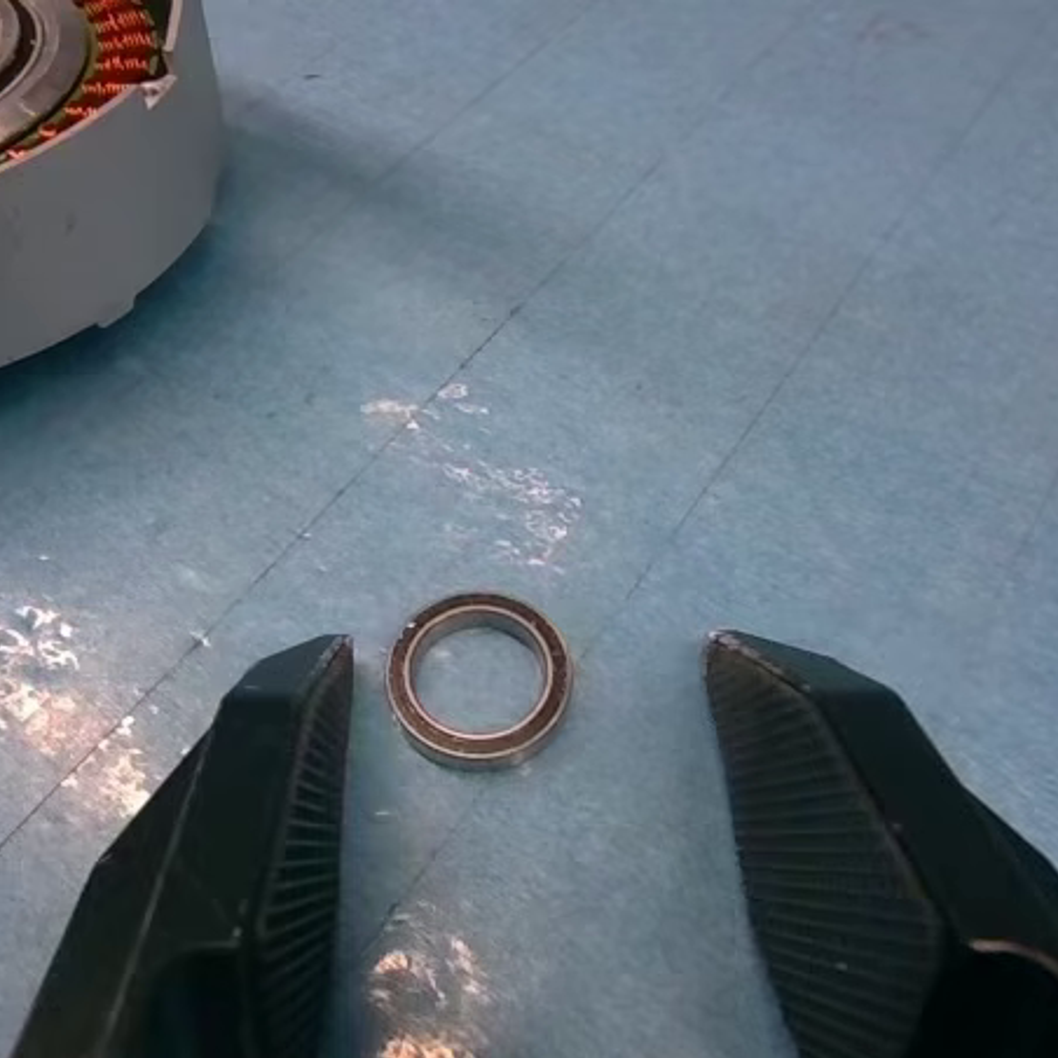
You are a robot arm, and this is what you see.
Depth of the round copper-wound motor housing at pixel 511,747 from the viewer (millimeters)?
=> Roughly 100 mm from the viewpoint.
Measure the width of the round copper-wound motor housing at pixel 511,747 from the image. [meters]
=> Just about 0.021 m.
